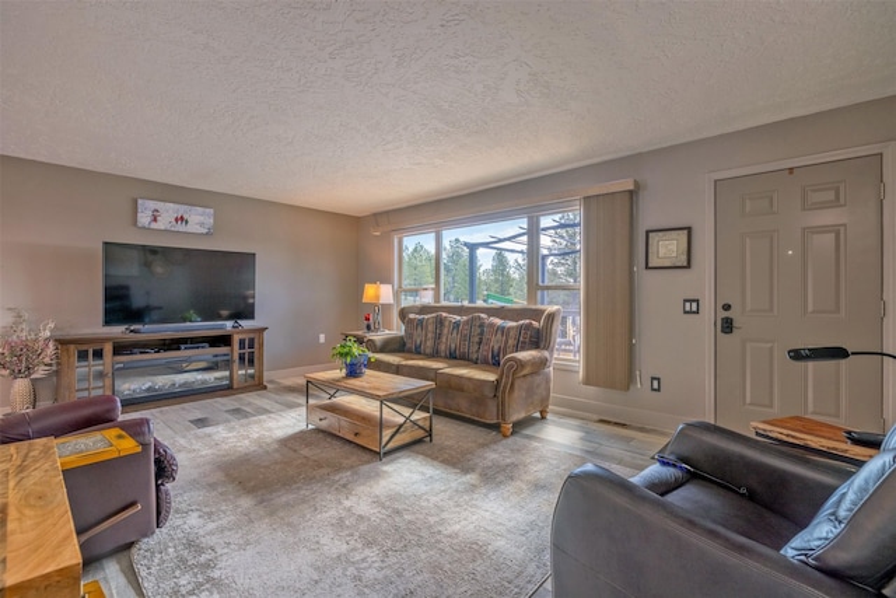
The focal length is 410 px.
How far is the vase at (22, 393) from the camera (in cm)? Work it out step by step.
Opposite edges: (21, 377), (21, 411)
Physical size parallel to the image plane: about 28.6 cm
Apparent size = 411 - 377 = 34 px
Depth = focal length * physical size / apparent size = 410 * 28.6 / 34 = 344.9 cm
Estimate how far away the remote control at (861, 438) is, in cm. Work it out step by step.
Opposite edges: (844, 435), (883, 440)
Physical size parallel to the image plane: about 16.7 cm
Apparent size = sqrt((883 - 844)^2 + (440 - 435)^2) = 39 px
Depth = focal length * physical size / apparent size = 410 * 16.7 / 39 = 175.6 cm
